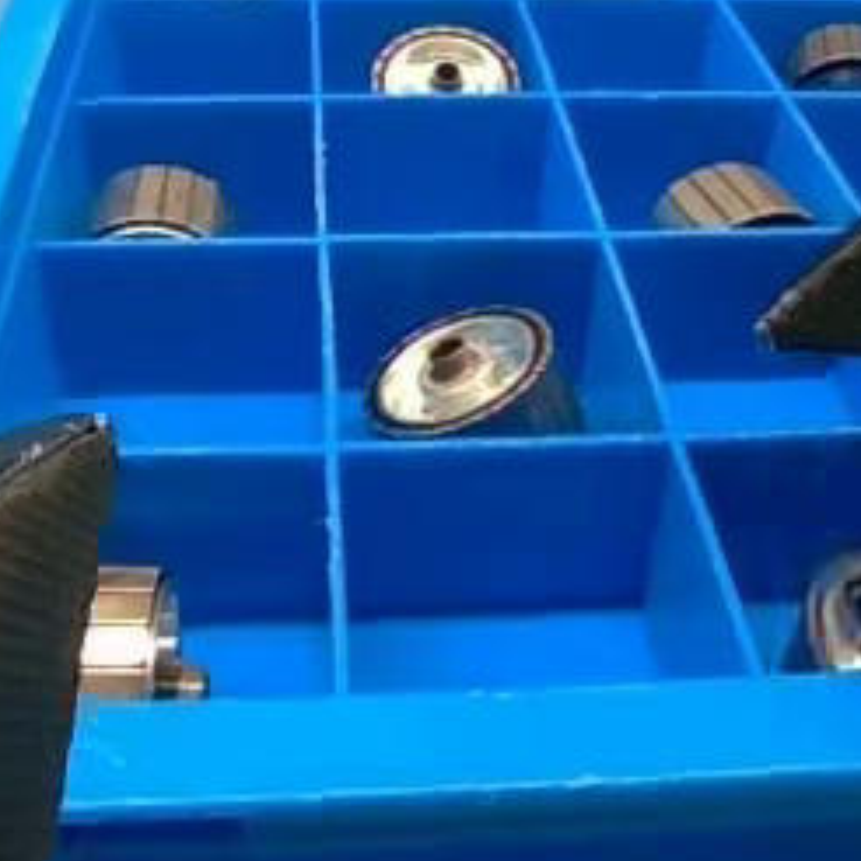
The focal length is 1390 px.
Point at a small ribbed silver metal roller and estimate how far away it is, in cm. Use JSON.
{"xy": [148, 201], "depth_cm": 25.2}
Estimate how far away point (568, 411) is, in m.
0.226
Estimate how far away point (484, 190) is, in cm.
29.2
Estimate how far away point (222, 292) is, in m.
0.240
